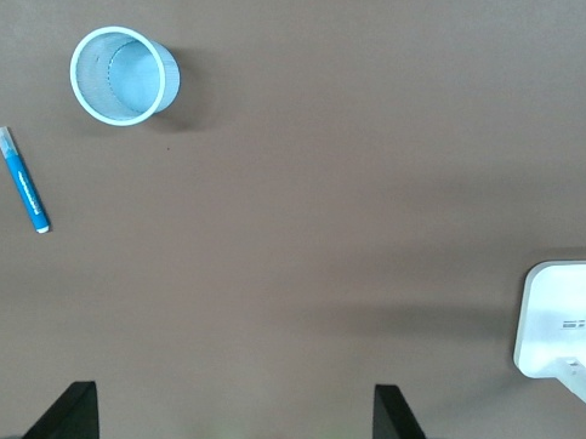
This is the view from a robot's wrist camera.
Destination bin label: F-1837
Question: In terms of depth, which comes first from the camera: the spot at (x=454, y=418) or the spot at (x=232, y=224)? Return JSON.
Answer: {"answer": "spot at (x=232, y=224)"}

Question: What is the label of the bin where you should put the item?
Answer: F-1837

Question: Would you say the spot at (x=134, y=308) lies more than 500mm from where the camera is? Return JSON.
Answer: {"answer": true}

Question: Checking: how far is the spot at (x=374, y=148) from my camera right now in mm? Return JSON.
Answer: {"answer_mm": 565}

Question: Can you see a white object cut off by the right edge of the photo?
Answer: Yes, a white object is partly in view at the right edge.

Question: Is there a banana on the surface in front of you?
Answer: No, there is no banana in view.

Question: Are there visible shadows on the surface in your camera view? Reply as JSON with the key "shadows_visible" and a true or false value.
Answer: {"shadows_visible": true}

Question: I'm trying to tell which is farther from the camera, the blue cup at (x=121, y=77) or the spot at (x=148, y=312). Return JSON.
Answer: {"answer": "spot at (x=148, y=312)"}

